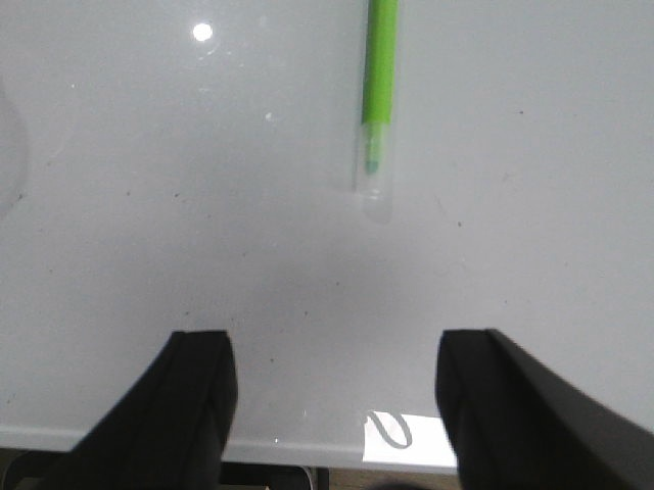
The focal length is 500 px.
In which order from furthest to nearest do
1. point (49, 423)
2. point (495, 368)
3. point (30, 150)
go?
point (30, 150), point (49, 423), point (495, 368)

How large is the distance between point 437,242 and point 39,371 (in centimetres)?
21.4

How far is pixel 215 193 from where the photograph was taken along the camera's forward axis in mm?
272

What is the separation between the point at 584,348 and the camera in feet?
0.85

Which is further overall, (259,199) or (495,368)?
(259,199)

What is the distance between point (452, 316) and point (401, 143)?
3.82 inches

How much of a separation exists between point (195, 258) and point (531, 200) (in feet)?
0.60

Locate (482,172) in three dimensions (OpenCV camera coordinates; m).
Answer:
(0.086, -0.033, 0.274)

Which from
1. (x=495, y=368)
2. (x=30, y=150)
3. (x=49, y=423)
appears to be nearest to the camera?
(x=495, y=368)

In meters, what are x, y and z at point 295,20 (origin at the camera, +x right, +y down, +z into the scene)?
(-0.016, -0.122, 0.289)

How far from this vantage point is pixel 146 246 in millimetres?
267

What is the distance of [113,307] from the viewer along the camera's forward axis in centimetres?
26.2

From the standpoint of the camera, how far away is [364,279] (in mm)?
265

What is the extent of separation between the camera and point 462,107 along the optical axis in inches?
11.04

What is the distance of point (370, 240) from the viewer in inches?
10.54

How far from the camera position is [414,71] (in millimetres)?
284

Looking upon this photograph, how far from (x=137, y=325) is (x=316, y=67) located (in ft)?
0.56

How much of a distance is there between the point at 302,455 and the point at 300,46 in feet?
0.72

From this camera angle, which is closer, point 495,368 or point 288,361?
point 495,368

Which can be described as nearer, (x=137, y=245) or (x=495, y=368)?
(x=495, y=368)

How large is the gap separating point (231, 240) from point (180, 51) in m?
0.11

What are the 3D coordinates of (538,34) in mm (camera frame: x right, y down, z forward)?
(122, -113, 288)

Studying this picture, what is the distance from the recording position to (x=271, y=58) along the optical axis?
285 millimetres
